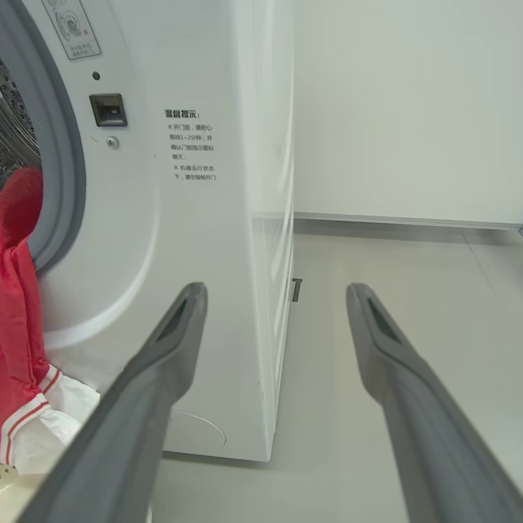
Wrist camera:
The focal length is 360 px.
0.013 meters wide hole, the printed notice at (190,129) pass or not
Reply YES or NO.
NO
